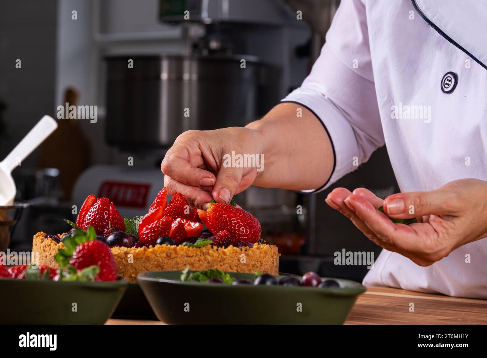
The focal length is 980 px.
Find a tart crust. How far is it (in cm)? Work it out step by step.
Position in the image: (174, 257)
Edges: (32, 249), (277, 261)
Apparent span = sqrt((277 - 32)^2 + (261 - 249)^2) = 245 px
Actual span ≈ 19.7 cm
Depth = focal length * actual span / apparent span = 980 * 19.7 / 245 = 78.8 cm
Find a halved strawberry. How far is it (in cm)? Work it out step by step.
Position in the image: (233, 223)
Edges: (199, 211), (260, 233)
Apparent span = sqrt((260 - 199)^2 + (233 - 211)^2) = 65 px
Actual span ≈ 5.6 cm
Depth = focal length * actual span / apparent span = 980 * 5.6 / 65 = 84.4 cm
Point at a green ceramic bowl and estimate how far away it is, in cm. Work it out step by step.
Position in the image: (246, 300)
Edges: (145, 294), (351, 306)
Apparent span = sqrt((351 - 145)^2 + (306 - 294)^2) = 206 px
Actual span ≈ 14.7 cm
Depth = focal length * actual span / apparent span = 980 * 14.7 / 206 = 69.9 cm
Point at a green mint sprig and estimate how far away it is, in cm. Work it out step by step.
Position in the image: (205, 275)
Edges: (181, 275), (234, 278)
Apparent span = sqrt((234 - 181)^2 + (278 - 275)^2) = 53 px
Actual span ≈ 3.9 cm
Depth = focal length * actual span / apparent span = 980 * 3.9 / 53 = 72.1 cm
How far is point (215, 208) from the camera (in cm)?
84.1
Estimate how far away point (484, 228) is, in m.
0.929
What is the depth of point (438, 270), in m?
1.074
